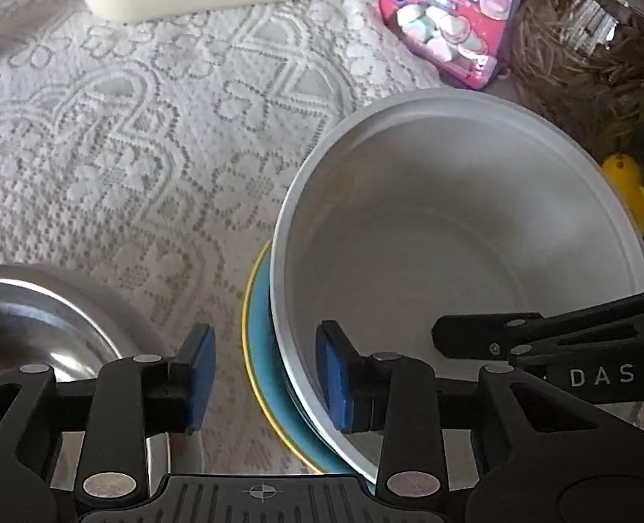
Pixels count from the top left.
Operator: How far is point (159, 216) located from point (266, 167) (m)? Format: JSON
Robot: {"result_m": 0.075}
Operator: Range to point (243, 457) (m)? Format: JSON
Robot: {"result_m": 0.236}
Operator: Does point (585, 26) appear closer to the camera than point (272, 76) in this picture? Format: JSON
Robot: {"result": true}
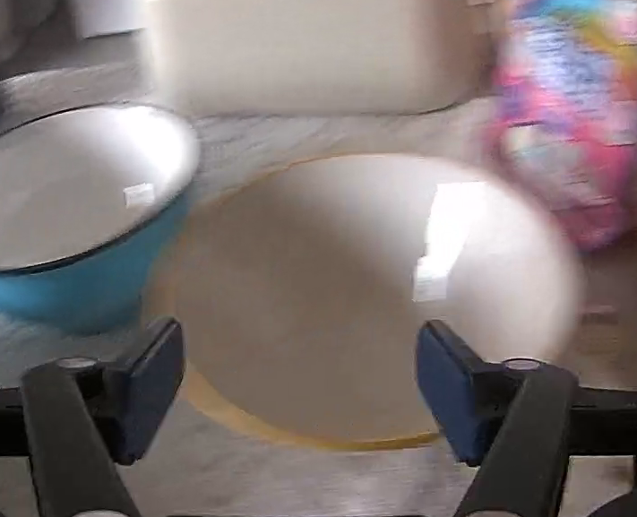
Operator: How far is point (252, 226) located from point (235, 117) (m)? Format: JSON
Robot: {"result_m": 0.212}
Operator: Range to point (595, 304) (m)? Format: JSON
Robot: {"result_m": 0.307}
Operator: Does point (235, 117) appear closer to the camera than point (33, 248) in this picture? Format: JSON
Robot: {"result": false}
